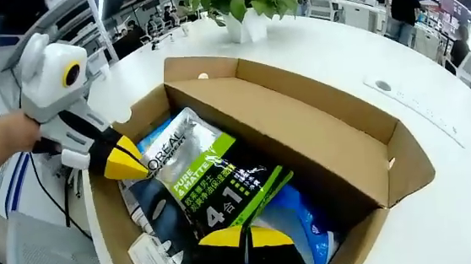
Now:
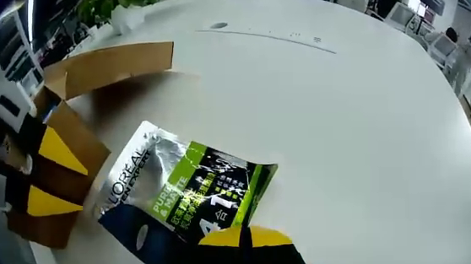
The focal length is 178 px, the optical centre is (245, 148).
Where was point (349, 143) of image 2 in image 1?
out of view
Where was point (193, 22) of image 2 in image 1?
[348, 66]
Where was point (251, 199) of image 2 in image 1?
moved
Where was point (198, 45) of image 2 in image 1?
hidden
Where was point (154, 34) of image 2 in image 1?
[304, 63]
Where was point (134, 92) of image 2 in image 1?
hidden
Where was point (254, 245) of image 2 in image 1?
on the gripper
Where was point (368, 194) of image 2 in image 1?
out of view
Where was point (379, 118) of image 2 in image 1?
out of view
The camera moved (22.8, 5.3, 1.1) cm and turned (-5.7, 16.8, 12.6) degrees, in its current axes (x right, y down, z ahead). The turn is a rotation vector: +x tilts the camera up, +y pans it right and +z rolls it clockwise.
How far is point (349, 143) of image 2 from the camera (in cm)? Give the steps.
In image 1: out of view, so can't triangulate
Estimated depth ≈ 15.2 cm
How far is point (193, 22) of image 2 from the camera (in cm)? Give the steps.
In image 1: (348, 66)
Lens distortion: too large to triangulate
Estimated depth ≈ 36.6 cm
